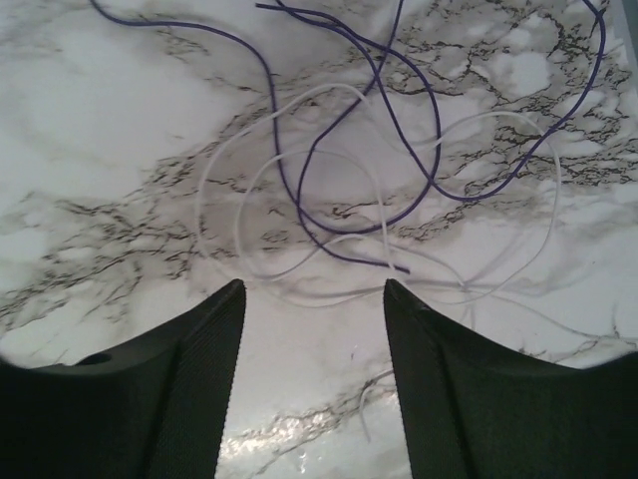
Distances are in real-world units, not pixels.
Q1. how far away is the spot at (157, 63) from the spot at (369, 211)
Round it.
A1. Around 13 cm, point to point.

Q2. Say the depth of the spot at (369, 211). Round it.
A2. 21 cm from the camera.

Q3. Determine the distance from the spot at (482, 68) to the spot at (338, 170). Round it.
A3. Straight line: 9 cm.

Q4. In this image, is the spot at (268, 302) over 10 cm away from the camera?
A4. yes

